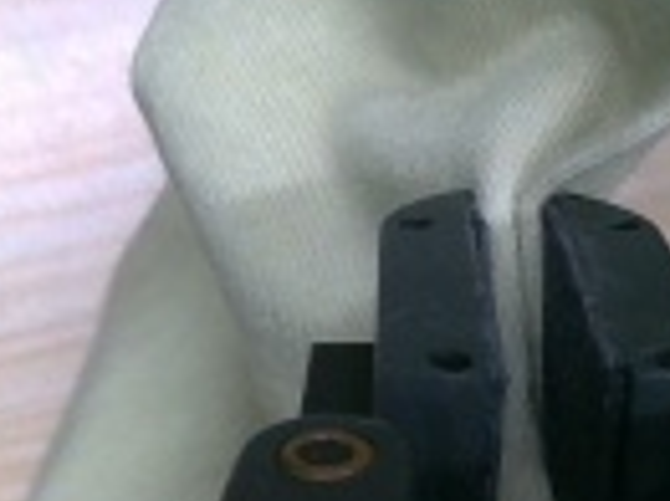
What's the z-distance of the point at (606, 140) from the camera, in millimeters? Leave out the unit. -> 120
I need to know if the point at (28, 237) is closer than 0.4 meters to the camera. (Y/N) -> Y
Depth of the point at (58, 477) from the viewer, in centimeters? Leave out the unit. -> 17.3
